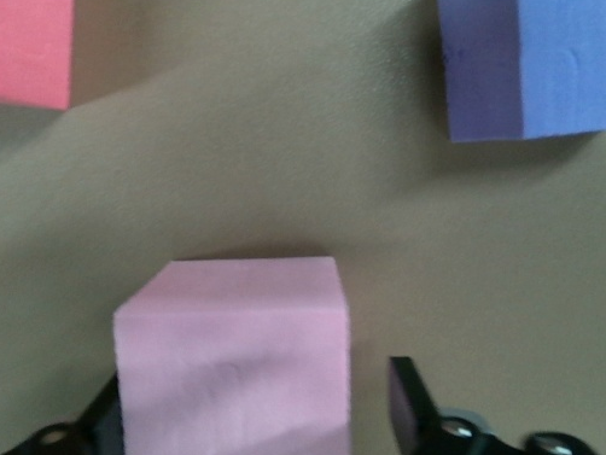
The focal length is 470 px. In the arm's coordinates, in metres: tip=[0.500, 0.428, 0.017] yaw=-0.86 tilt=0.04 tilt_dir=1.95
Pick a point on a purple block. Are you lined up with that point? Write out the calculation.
Purple block: pixel (560, 0)
Where the gripper would land: (269, 371)
Gap right in the image ≈ 0.077 m
Gap up in the image ≈ 0.112 m
Image right, in the arm's axes = (cos(yaw), sin(yaw)) = (cos(-0.86), sin(-0.86)) = (0.652, -0.758)
Image up, in the arm's axes = (-sin(yaw), cos(yaw)) = (0.758, 0.652)
Move = gap right · image right + gap up · image up = 0.077 · (0.652, -0.758) + 0.112 · (0.758, 0.652) = (0.135, 0.015) m
New position = tip + move = (0.500, 0.428) + (0.135, 0.015) = (0.635, 0.443) m
Length of the move = √(0.135² + 0.015²) = 0.136 m
Lined up (within 0.02 m)? 0.136 ≥ 0.02, so no
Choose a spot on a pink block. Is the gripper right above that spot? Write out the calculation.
Pink block: pixel (233, 346)
Where the gripper would land: (269, 371)
Gap right in the image ≈ -0.004 m
Gap up in the image ≈ 0.027 m
Image right, in the arm's axes = (cos(yaw), sin(yaw)) = (cos(-0.86), sin(-0.86)) = (0.652, -0.758)
Image up, in the arm's axes = (-sin(yaw), cos(yaw)) = (0.758, 0.652)
Move = gap right · image right + gap up · image up = -0.004 · (0.652, -0.758) + 0.027 · (0.758, 0.652) = (0.018, 0.021) m
New position = tip + move = (0.500, 0.428) + (0.018, 0.021) = (0.518, 0.449) m
Length of the move = √(0.018² + 0.021²) = 0.028 m
Lined up (within 0.02 m)? 0.028 ≥ 0.02, so no
